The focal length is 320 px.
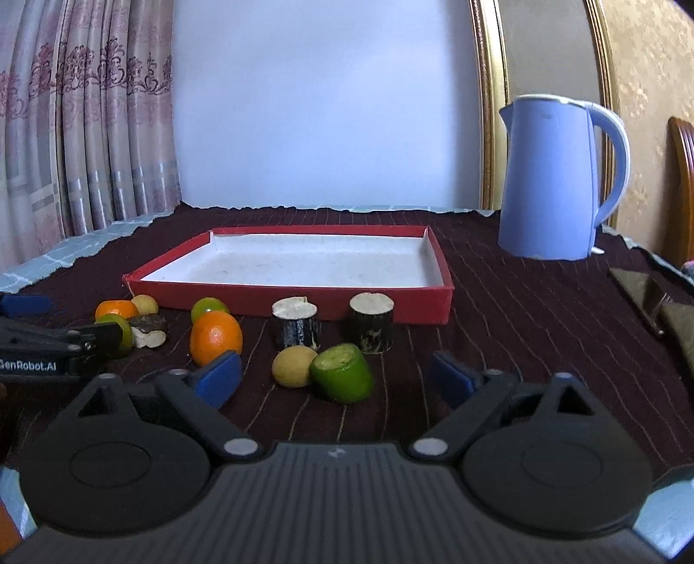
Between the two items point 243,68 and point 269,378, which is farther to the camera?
point 243,68

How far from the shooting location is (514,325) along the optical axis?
23.9 centimetres

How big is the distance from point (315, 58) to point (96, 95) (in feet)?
2.624

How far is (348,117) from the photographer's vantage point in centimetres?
94.0

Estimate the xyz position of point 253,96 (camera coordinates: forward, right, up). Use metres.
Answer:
(1.024, -0.308, 0.660)

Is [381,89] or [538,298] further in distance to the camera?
[381,89]

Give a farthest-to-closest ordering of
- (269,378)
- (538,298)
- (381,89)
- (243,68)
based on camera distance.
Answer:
1. (243,68)
2. (381,89)
3. (538,298)
4. (269,378)

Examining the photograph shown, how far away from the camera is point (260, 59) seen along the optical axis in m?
0.959

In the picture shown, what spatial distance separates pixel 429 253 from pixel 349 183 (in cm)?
71.0

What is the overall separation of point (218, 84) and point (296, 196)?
1.907 ft

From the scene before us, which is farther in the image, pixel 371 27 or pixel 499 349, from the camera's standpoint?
pixel 371 27

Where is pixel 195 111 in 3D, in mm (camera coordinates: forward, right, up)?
(1132, -593, 693)

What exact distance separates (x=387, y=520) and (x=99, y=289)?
1.482ft

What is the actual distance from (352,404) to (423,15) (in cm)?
106.2

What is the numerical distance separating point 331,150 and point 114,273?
792 millimetres

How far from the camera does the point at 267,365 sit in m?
0.215

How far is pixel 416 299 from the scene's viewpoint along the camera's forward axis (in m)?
0.244

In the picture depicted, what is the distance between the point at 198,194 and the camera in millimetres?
1269

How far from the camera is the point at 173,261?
1.240 ft

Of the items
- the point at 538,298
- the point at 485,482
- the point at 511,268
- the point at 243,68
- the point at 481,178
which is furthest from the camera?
the point at 243,68

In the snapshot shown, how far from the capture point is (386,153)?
943 mm

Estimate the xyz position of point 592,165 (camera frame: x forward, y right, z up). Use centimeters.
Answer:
(32.0, 35.2, 15.3)

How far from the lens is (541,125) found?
0.327m
